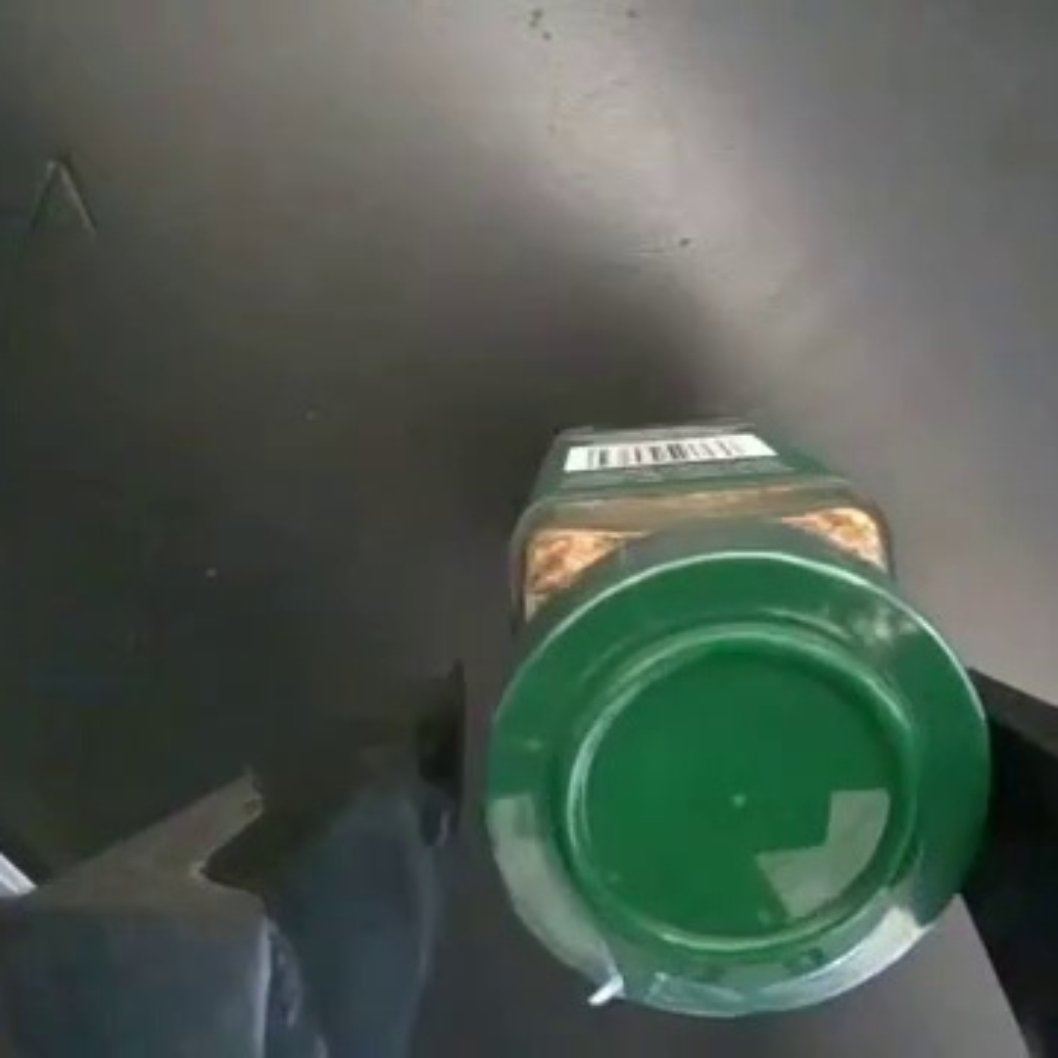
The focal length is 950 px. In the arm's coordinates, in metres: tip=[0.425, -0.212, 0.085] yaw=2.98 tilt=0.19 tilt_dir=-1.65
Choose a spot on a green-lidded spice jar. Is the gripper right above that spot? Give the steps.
Green-lidded spice jar: pixel (739, 771)
Going straight down, the gripper lands at: (698, 696)
Gap right in the picture ≈ 0.001 m
Gap up in the picture ≈ 0.003 m
Picture right, in the arm's axes = (cos(yaw), sin(yaw)) = (cos(2.98), sin(2.98)) = (-0.987, 0.161)
Picture up, in the arm's axes = (-sin(yaw), cos(yaw)) = (-0.161, -0.987)
Move = gap right * picture right + gap up * picture up = 0.001 * (-0.987, 0.161) + 0.003 * (-0.161, -0.987) = (-0.001, -0.003) m
Goal = tip + move = (0.425, -0.212) + (-0.001, -0.003) = (0.424, -0.215) m
Distance to move = sqrt((-0.001)^2 + (-0.003)^2) = 0.003 m
Lined up (within 0.02 m)? 0.003 < 0.02, so yes
